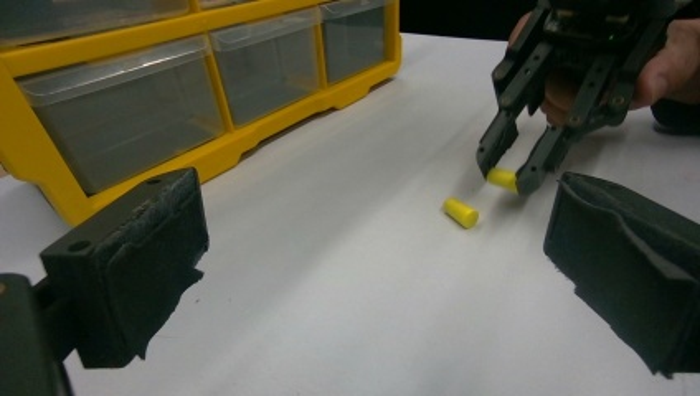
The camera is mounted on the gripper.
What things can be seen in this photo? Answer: There are two small yellow cylinders, a yellow-framed drawer unit with clear drawers, dark gripper jaws, a second black gripper and part of a hand on a white surface.
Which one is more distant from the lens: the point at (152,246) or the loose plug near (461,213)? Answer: The loose plug near (461,213)
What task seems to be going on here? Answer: Someone seems to be using a black gripper to pick up or set down small yellow pieces on the table.
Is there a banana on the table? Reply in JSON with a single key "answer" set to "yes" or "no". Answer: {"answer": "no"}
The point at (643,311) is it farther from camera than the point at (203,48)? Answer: No
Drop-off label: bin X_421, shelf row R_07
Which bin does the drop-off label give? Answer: X_421
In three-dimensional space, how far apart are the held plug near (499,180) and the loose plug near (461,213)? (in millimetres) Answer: About 33 mm
